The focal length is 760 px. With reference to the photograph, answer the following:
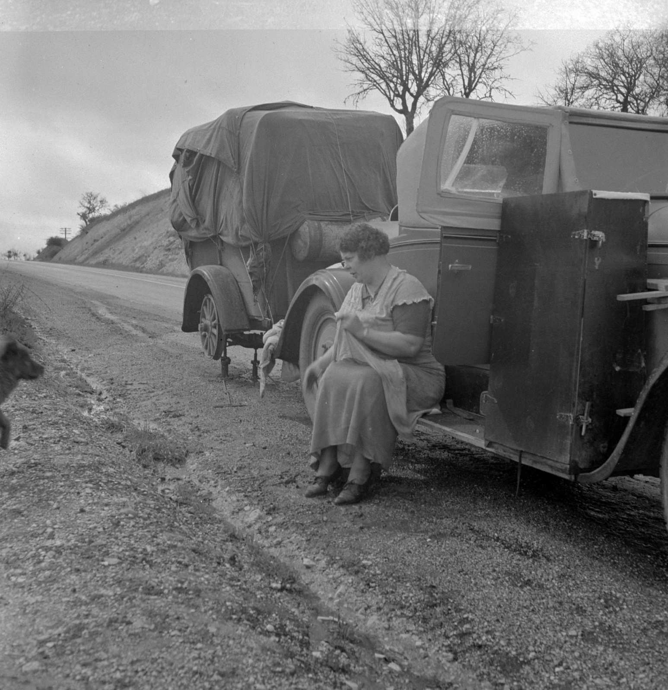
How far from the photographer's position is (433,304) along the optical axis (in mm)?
4469

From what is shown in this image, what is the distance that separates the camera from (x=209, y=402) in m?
7.12

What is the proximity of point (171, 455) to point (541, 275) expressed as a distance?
297cm

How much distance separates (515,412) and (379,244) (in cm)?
134

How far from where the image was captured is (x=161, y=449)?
5.48 metres

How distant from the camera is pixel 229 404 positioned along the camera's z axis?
702 centimetres

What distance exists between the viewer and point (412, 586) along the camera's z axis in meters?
3.34

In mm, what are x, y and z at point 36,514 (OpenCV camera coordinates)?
(-1487, 847, 3814)

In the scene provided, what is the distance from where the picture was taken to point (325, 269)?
20.5ft

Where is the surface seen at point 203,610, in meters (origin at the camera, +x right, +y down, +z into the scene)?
(-0.49, 1.01, 2.90)

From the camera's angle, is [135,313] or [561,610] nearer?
[561,610]

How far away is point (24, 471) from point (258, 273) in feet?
11.0

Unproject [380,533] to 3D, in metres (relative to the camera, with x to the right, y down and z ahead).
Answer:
(0.24, 0.97, 3.92)

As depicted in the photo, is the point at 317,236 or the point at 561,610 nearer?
the point at 561,610

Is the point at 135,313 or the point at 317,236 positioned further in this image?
the point at 135,313

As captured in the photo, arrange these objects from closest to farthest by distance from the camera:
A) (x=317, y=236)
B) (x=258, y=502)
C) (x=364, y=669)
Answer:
(x=364, y=669) → (x=258, y=502) → (x=317, y=236)

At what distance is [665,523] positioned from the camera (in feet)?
13.0

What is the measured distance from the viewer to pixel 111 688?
234cm

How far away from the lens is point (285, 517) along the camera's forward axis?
166 inches

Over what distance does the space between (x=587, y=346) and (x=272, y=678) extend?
1961mm

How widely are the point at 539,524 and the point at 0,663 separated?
267 cm

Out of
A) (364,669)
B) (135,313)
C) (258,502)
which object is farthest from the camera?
(135,313)

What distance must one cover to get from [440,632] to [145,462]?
2860mm
